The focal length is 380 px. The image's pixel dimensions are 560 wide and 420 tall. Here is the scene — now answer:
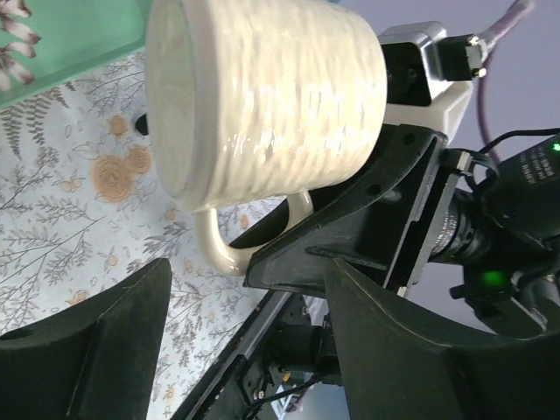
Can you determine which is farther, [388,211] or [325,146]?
[388,211]

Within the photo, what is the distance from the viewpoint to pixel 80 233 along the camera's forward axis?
0.310 m

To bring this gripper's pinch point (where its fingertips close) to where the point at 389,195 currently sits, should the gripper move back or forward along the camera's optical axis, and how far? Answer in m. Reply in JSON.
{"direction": "forward", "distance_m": 0.054}

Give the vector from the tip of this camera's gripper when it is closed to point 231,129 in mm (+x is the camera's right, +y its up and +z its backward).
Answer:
(-4, 47, 23)

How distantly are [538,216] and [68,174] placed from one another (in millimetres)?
346

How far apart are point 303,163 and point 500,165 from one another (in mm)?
168

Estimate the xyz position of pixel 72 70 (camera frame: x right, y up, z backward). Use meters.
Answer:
(-0.183, 0.123, -0.318)

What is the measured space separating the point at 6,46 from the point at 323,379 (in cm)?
47.2

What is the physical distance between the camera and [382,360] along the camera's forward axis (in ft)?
0.286

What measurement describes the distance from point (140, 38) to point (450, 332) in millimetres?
428

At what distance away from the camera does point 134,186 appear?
36.9 centimetres

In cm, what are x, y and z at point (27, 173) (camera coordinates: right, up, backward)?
(-19.8, 2.9, -28.0)

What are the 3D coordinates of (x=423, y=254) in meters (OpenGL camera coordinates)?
(0.079, -0.025, -0.215)

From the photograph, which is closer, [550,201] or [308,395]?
[550,201]

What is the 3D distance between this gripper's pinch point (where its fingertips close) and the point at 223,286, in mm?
332

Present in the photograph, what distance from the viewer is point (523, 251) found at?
0.273 m

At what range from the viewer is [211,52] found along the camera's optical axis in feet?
0.386

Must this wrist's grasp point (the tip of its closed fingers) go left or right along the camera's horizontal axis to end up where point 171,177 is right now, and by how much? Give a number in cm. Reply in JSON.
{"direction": "left", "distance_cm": 3.7}

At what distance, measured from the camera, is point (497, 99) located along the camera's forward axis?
1.901ft

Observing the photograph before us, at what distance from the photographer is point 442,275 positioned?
28.89 inches

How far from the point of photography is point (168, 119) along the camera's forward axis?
169mm

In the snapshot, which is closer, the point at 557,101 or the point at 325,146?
the point at 325,146

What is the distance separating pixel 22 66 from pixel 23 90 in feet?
0.072

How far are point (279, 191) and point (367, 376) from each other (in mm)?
85

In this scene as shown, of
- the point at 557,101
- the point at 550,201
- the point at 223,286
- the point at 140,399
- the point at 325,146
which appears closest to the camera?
the point at 140,399

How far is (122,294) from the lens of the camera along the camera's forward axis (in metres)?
0.099

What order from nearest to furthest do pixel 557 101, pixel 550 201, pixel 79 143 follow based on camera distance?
pixel 550 201
pixel 79 143
pixel 557 101
